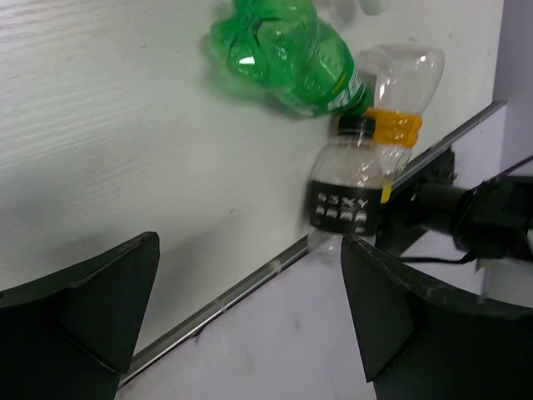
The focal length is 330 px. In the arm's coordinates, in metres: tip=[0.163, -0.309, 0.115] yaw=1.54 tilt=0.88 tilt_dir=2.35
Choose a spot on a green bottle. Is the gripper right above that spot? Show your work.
Green bottle: at (275, 43)
Spot straight below the gripper: (160, 195)
Gap right in the picture ≈ 0.043 m
Gap up in the picture ≈ 0.090 m
Picture right, in the arm's axes = (cos(yaw), sin(yaw)) = (cos(1.54), sin(1.54)) = (0.031, 1.000)
Picture up, in the arm's axes = (-sin(yaw), cos(yaw)) = (-1.000, 0.031)
Move = gap right × picture right + gap up × picture up = 0.043 × (0.031, 1.000) + 0.090 × (-1.000, 0.031) = (-0.089, 0.046) m
New position = tip + move = (0.163, -0.309) + (-0.089, 0.046) = (0.074, -0.263) m
Length of the move = √((-0.089)² + 0.046²) = 0.100 m
Lined up (within 0.02 m)? 0.100 ≥ 0.02, so no
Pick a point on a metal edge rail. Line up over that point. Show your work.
Metal edge rail: at (193, 325)
Spot straight below the gripper: (160, 195)
Gap right in the picture ≈ 0.019 m
Gap up in the picture ≈ -0.115 m
Picture right, in the arm's axes = (cos(yaw), sin(yaw)) = (cos(1.54), sin(1.54)) = (0.031, 1.000)
Picture up, in the arm's axes = (-sin(yaw), cos(yaw)) = (-1.000, 0.031)
Move = gap right × picture right + gap up × picture up = 0.019 × (0.031, 1.000) + (-0.115) × (-1.000, 0.031) = (0.116, 0.015) m
New position = tip + move = (0.163, -0.309) + (0.116, 0.015) = (0.279, -0.294) m
Length of the move = √(0.116² + 0.015²) = 0.117 m
Lined up before moving (within 0.02 m)? 0.117 ≥ 0.02, so no
